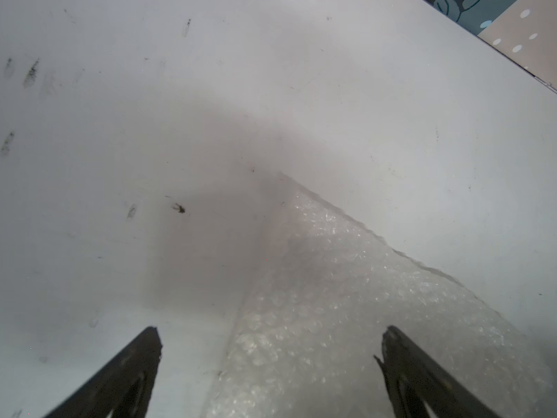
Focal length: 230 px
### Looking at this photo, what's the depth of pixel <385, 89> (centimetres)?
20.3 centimetres

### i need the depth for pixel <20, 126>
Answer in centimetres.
11.0 centimetres

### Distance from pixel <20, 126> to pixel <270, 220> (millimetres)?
136 millimetres

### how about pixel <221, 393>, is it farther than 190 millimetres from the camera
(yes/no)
No

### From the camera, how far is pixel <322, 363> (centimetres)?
14.7 centimetres

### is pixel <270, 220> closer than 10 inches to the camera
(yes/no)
Yes

